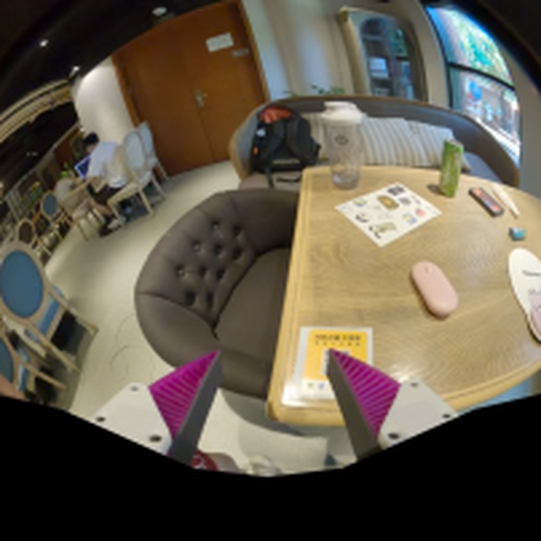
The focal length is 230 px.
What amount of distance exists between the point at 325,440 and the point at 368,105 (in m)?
1.837

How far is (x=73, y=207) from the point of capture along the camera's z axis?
227.8cm

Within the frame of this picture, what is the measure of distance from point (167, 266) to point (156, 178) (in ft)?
10.129

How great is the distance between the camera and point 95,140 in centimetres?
164.5

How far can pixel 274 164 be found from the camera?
1123 mm

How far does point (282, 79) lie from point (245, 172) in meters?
1.960

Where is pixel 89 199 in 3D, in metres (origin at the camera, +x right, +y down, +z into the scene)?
(-2.105, -0.811, 2.011)

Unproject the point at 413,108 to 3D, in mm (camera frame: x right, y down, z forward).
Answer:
(964, -1071, 1034)

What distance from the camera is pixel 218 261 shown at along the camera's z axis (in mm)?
711

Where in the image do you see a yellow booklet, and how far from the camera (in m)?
(317,365), 0.281 m

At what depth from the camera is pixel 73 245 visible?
2.406 m

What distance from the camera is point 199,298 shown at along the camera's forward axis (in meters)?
0.621

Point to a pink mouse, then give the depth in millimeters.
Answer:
[435, 290], 285 millimeters

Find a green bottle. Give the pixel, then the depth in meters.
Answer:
[451,167], 0.395 meters

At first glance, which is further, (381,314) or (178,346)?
(178,346)

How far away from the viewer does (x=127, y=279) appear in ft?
5.193

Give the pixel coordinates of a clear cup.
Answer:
(344, 153)

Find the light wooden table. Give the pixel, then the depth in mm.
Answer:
(370, 279), 349 mm

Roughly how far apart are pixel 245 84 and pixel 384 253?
291.5 cm

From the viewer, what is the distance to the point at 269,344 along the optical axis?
0.601 m

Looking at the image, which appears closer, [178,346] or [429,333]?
[429,333]

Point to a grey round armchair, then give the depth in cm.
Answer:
[215,255], 70.4 cm
